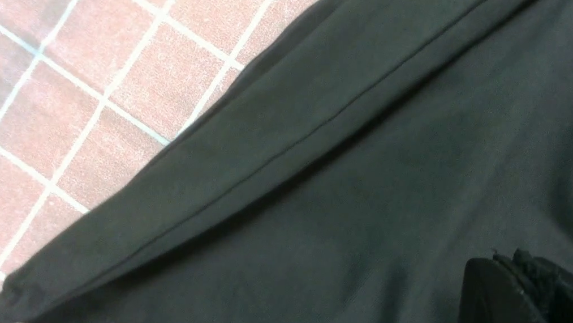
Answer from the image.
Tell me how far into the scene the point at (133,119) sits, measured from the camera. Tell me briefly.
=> 235 millimetres or so.
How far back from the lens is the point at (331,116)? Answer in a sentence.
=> The point at (331,116) sits about 209 millimetres away.
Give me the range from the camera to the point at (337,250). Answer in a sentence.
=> I'd estimate 211 millimetres.
